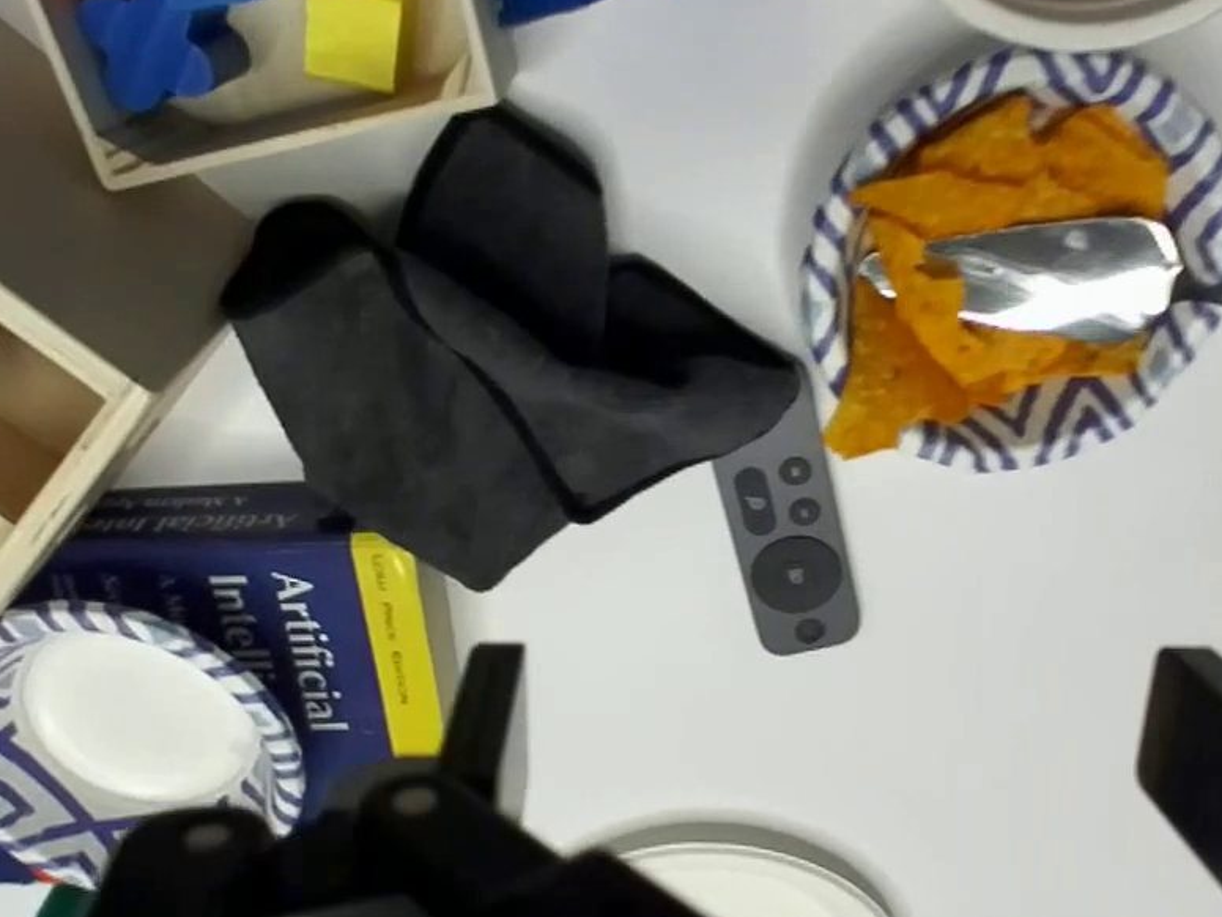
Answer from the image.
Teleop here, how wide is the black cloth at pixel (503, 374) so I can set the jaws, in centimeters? 14.3
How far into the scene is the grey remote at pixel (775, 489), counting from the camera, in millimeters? 481
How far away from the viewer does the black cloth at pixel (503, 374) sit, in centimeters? 40.3
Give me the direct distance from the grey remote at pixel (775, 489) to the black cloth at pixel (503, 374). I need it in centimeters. 13.7
